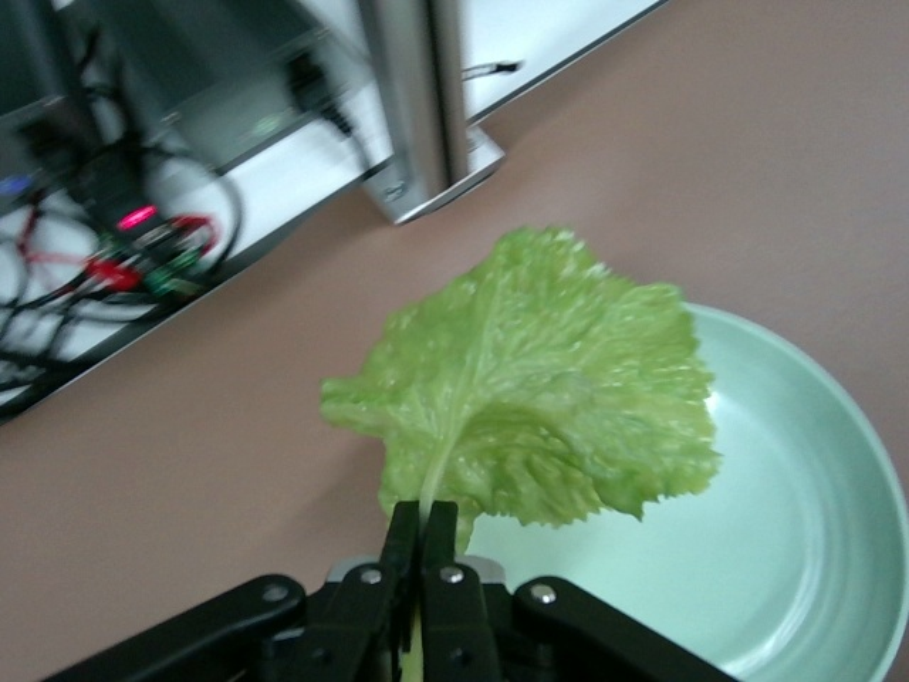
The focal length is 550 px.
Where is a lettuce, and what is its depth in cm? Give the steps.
Location: (537, 391)
Opposite edges: (383, 507), (685, 309)
Apparent span = √((685 - 383)² + (507 - 309)²) = 361 px
Actual span ≈ 11.9 cm
Distance = focal length · actual span / apparent span = 550 · 11.9 / 361 = 18.1 cm
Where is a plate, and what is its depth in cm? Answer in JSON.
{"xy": [771, 571], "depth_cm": 24.6}
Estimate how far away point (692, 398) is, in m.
0.175
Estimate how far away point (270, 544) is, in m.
0.274
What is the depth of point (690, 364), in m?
0.179
